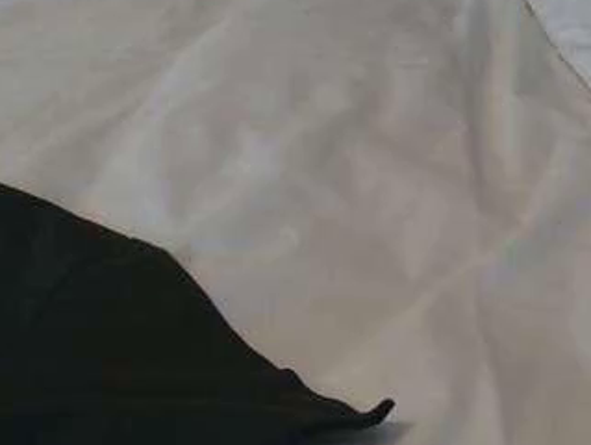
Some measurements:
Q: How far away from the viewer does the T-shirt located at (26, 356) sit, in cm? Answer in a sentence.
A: The distance between the lens and the T-shirt located at (26, 356) is 32.5 centimeters.
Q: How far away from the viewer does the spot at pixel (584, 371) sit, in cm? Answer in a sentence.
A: The distance between the lens and the spot at pixel (584, 371) is 31.0 centimeters.
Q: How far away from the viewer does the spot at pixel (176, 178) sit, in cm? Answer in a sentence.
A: The distance between the lens and the spot at pixel (176, 178) is 48.6 centimeters.
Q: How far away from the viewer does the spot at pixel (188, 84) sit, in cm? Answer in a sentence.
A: The distance between the lens and the spot at pixel (188, 84) is 62.3 centimeters.
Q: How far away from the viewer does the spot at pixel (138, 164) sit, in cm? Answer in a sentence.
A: The distance between the lens and the spot at pixel (138, 164) is 50.6 centimeters.
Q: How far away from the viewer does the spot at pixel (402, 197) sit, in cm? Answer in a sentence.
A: The distance between the lens and the spot at pixel (402, 197) is 46.1 centimeters.
